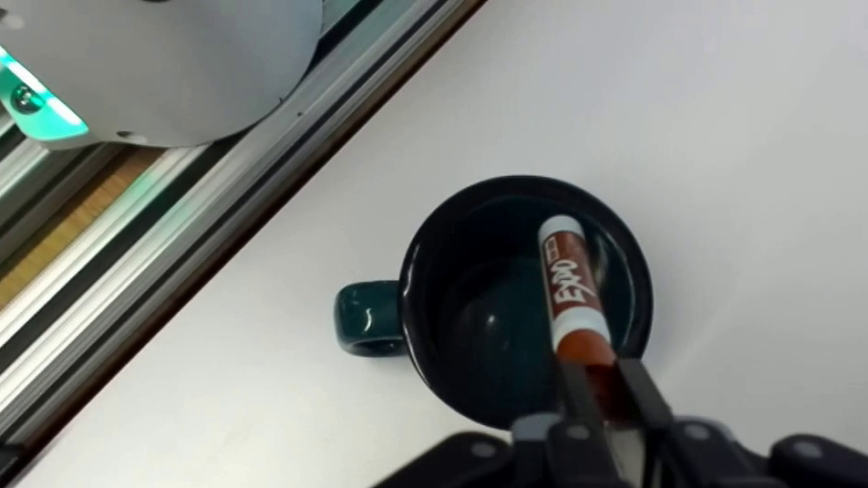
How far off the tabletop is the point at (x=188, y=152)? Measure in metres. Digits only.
0.037
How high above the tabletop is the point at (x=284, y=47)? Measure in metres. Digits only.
0.060
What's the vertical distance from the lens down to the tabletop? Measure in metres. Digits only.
0.352
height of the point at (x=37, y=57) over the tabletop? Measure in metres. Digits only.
0.103
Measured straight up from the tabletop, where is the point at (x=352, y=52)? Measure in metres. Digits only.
0.037
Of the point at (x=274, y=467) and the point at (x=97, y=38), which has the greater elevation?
point at (x=97, y=38)
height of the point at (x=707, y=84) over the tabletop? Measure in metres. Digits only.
0.000
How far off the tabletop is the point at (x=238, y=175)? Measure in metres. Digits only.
0.036
